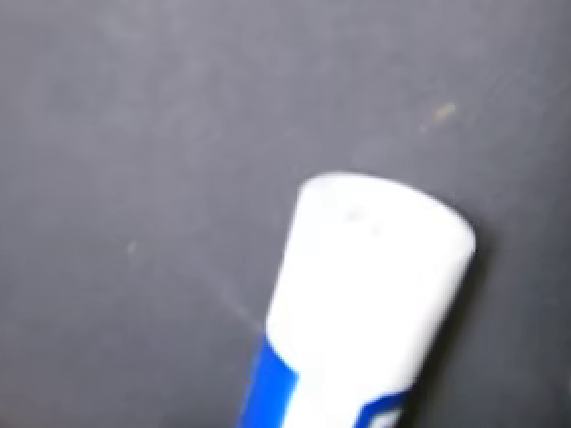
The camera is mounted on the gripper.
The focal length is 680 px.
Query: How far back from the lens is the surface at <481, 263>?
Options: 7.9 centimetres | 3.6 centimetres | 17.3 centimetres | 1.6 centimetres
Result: 7.9 centimetres
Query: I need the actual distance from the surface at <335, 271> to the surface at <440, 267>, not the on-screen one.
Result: 1.1 centimetres
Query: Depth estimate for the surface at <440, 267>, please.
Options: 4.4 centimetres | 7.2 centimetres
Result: 7.2 centimetres
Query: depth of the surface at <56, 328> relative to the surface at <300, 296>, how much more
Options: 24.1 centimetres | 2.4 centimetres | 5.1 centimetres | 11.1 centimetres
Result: 2.4 centimetres
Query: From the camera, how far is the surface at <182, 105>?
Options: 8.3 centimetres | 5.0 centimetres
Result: 8.3 centimetres
